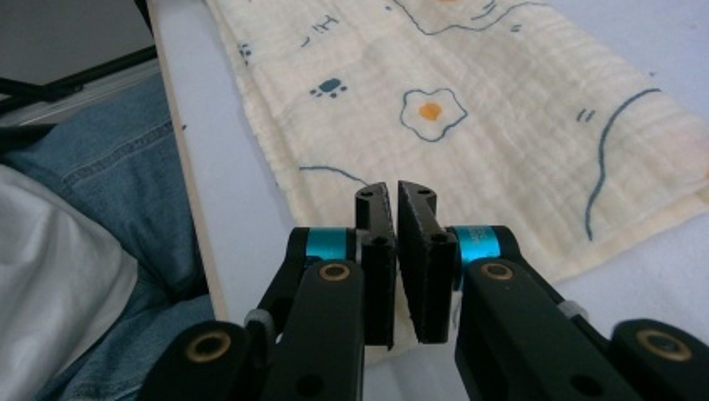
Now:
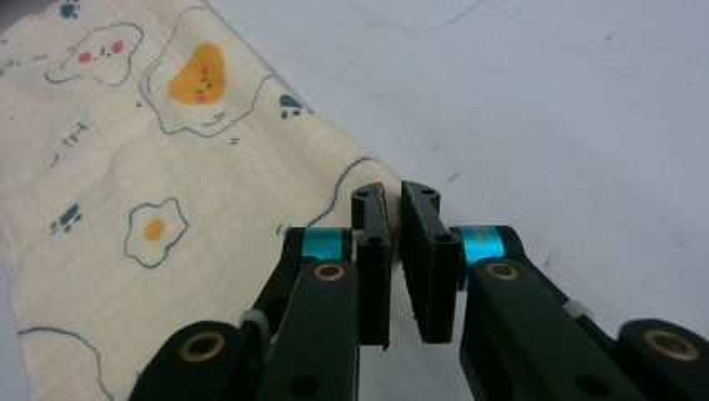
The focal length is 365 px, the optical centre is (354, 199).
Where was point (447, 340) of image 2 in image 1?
on the gripper
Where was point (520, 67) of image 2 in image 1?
out of view
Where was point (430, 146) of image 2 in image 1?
out of view
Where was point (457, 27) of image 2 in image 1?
out of view
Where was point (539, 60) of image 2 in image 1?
out of view
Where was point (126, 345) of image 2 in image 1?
hidden
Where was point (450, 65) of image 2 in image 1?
out of view
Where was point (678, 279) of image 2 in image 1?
out of view
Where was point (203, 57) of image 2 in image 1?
out of view
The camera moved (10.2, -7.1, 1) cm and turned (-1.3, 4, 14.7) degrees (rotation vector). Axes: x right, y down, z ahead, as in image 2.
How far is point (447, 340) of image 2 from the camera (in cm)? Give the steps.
Same point in image 1: it moves with the camera, so can't triangulate
Depth by eye: about 8.2 cm
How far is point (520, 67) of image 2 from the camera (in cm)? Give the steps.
Same point in image 1: out of view, so can't triangulate
Depth by eye: about 14.8 cm
